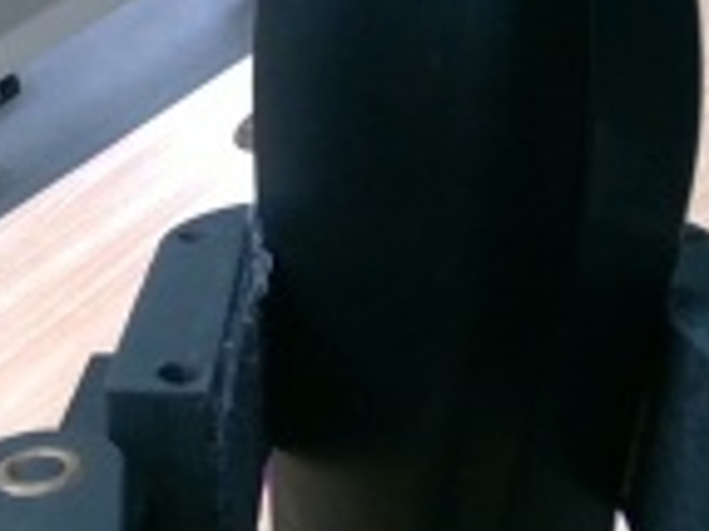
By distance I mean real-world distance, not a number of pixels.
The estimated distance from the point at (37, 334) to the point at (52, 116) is 67.1 inches.
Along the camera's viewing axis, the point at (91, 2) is 62.4 inches out.
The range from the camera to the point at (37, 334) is 19.1 inches.
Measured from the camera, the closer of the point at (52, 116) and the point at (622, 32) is the point at (622, 32).
